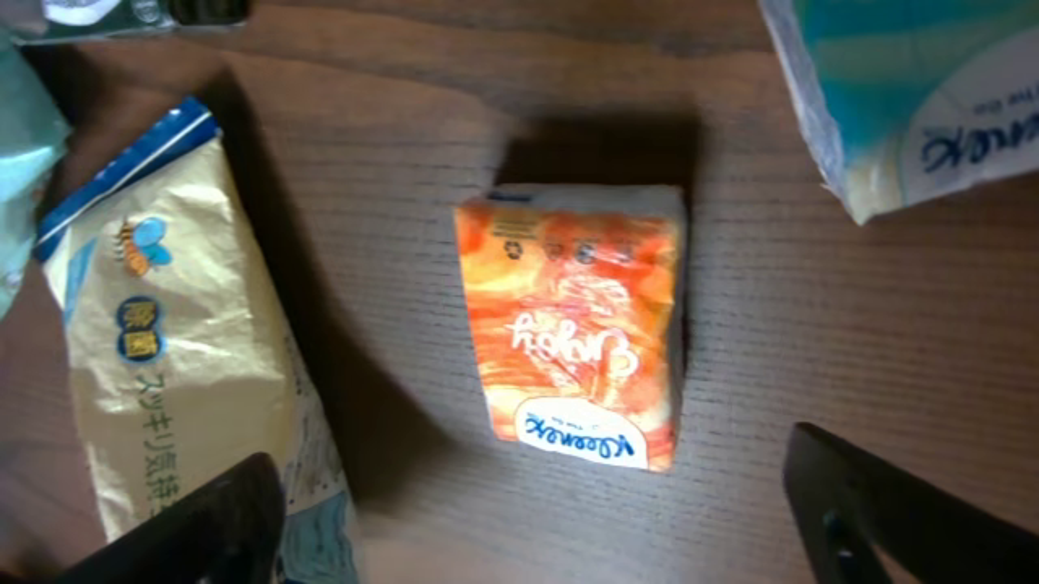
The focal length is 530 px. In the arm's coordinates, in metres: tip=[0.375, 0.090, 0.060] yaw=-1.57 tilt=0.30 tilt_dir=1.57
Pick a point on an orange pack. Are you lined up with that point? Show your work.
Orange pack: at (572, 323)
Spot straight below the gripper: (564, 363)
Error right in the image ≈ 0.001 m
Error up in the image ≈ 0.012 m
Image right, in the arm's axes = (cos(yaw), sin(yaw)) = (cos(-1.57), sin(-1.57)) = (0.001, -1.000)
Image up, in the arm's axes = (-sin(yaw), cos(yaw)) = (1.000, 0.001)
Move = error right × image right + error up × image up = 0.001 × (0.001, -1.000) + 0.012 × (1.000, 0.001) = (0.012, -0.001) m
New position = tip + move = (0.375, 0.090) + (0.012, -0.001) = (0.387, 0.089) m
Distance to move = √(0.012² + (-0.001)²) = 0.012 m
Lined up (within 0.02 m)? 0.012 < 0.02, so yes
